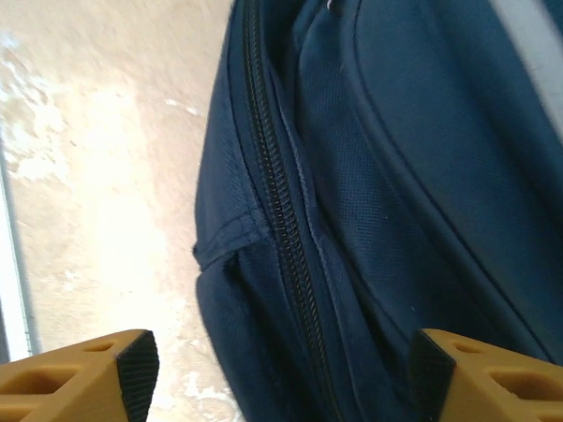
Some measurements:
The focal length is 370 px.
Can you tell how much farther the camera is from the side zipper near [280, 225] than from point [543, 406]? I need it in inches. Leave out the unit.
2.1
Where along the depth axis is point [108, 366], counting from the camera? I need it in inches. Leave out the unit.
2.8
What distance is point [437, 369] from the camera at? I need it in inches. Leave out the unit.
3.1
